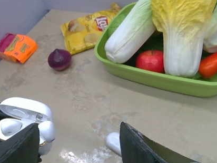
(1) State whether the loose earbud at (x=114, y=142) appears left or right of the gripper.
Solution: right
(2) Still short of the loose earbud at (x=114, y=142) after the jaws advance 9 centimetres straight ahead?
Solution: yes
